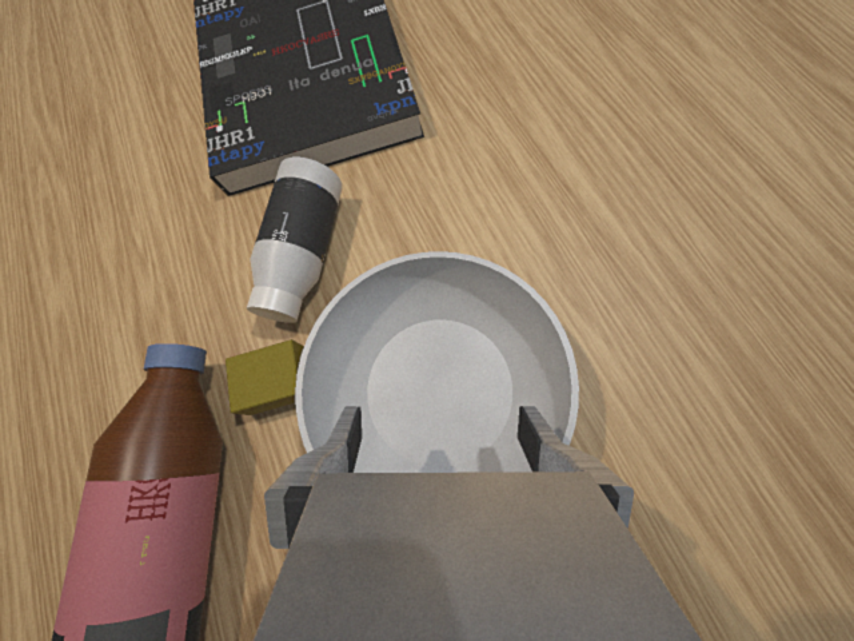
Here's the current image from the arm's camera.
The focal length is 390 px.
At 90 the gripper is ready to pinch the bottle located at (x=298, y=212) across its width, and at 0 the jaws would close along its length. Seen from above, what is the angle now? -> 80 degrees.
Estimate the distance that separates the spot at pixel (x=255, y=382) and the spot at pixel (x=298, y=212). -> 10.5 cm.
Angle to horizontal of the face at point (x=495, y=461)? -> 41 degrees.
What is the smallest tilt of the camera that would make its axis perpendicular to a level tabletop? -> 18 degrees.
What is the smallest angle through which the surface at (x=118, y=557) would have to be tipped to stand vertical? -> 70 degrees.
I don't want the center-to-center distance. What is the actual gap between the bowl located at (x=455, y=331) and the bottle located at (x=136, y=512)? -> 5.5 cm.
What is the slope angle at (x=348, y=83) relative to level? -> 0 degrees.
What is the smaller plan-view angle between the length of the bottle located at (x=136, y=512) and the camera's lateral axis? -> 88 degrees.
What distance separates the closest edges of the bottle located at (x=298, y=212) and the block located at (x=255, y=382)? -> 1.3 cm.
